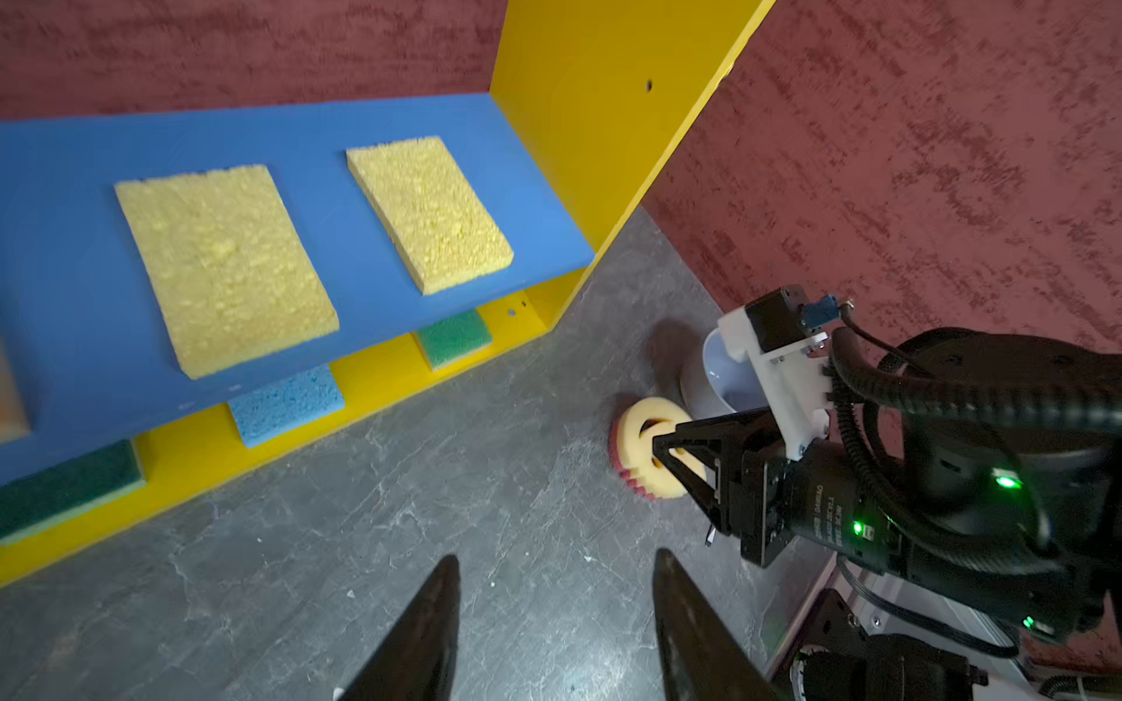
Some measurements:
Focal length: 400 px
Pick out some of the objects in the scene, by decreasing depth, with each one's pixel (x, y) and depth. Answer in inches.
1. green sponge: [450, 340], 15.7 in
2. blue sponge: [263, 415], 12.5 in
3. blue and yellow shelf: [587, 101], 12.2 in
4. yellow sponge: [445, 237], 11.4 in
5. yellow sponge: [234, 281], 8.9 in

